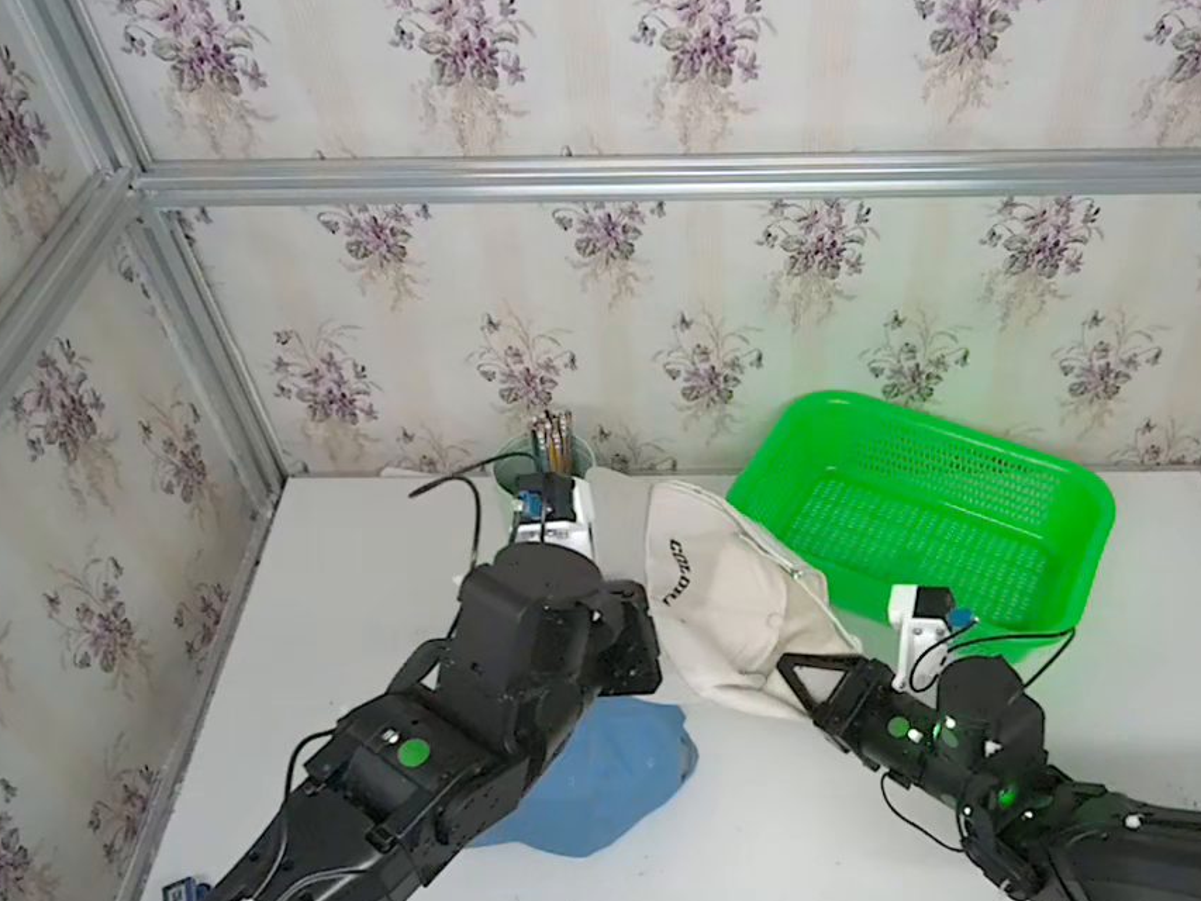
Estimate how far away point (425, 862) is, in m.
0.491
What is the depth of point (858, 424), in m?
1.172
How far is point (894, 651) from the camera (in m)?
0.782
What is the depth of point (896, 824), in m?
0.766
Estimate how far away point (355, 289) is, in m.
1.080
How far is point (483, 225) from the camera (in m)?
1.037
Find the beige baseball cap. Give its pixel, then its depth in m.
(730, 604), 0.860 m
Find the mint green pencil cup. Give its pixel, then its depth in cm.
(532, 492), 60.4 cm
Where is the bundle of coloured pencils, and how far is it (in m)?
(552, 434), 1.022 m
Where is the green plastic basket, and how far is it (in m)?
(1014, 544), 1.159 m
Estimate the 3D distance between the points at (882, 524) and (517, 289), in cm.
47.7
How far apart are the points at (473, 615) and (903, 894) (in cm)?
54.4
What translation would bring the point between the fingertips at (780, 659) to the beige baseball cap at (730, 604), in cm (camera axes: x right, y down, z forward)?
-4.1, -4.4, 2.2
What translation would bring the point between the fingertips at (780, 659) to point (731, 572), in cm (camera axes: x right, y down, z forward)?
-4.0, -7.1, 2.6
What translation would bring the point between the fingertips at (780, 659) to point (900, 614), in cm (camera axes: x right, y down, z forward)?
9.1, -3.8, -3.8
